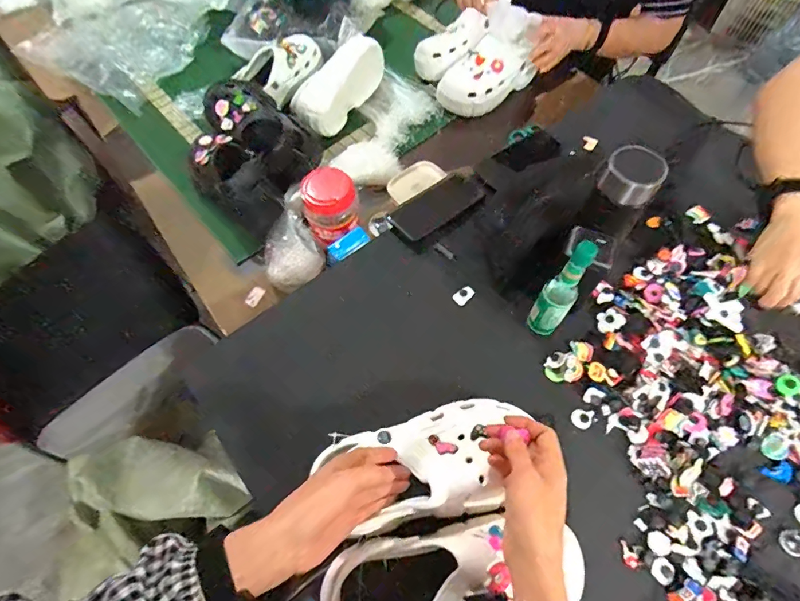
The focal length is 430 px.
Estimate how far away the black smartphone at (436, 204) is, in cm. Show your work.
Edge pixels: (396, 230), (476, 181)
Real size parallel to the image plane ~ 15.3 cm
Apparent size = sqrt((476 - 396)**2 + (230 - 181)**2) = 94 px
Depth = focal length * real size / apparent size = 430 * 15.3 / 94 = 70.0 cm
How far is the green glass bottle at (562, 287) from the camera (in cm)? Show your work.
Edge pixels: (594, 242), (532, 332)
Real size parallel to the image plane ~ 13.1 cm
Apparent size = sqrt((594 - 532)**2 + (332 - 242)**2) = 109 px
Depth = focal length * real size / apparent size = 430 * 13.1 / 109 = 51.7 cm
